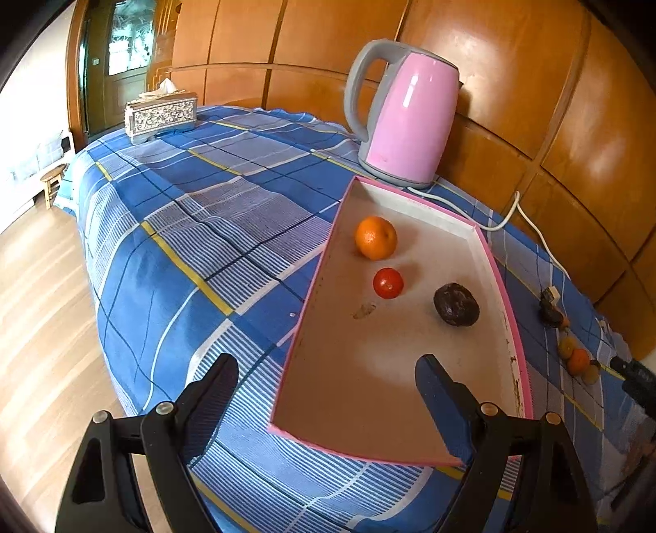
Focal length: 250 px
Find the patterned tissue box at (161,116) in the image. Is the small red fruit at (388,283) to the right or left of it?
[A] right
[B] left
A
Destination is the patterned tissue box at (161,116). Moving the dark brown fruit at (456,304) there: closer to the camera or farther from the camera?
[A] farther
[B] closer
A
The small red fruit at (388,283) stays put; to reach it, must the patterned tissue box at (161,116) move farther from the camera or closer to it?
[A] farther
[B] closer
B
